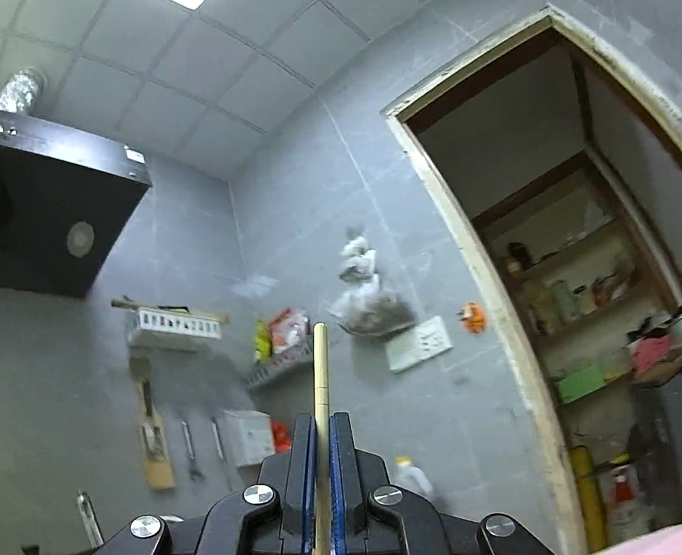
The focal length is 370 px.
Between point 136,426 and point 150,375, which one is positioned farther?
point 150,375

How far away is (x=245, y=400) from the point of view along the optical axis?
1049mm

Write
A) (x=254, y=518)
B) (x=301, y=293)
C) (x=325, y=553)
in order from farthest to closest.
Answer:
1. (x=301, y=293)
2. (x=325, y=553)
3. (x=254, y=518)

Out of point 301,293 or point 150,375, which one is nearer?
point 150,375

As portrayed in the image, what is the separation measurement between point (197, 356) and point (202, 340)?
9.6 centimetres

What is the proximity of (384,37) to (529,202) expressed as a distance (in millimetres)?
1360

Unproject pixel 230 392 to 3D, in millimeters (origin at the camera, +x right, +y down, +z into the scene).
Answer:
(-333, 342, 1023)

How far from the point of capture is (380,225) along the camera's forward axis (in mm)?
1032

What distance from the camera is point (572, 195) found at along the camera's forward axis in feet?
6.05

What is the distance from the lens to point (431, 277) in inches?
35.47

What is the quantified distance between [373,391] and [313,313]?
1.039ft

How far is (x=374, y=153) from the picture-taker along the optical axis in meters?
1.10

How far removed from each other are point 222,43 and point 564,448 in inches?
60.92

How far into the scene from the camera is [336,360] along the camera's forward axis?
1021 mm

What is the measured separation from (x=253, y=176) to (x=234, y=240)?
28.9 cm

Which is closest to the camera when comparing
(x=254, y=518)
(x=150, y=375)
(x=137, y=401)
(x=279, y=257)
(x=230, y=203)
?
(x=254, y=518)

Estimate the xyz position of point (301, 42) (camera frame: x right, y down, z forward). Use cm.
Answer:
(-12.3, -86.9, 112.8)

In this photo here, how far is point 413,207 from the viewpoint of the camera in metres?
0.98

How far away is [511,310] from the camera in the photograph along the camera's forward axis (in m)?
0.80

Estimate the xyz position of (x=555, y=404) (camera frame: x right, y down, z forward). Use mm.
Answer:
(1152, 626, 1602)

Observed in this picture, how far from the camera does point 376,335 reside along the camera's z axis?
900 mm

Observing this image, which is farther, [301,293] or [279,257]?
[279,257]

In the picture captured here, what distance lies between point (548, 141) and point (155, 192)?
201.6 centimetres
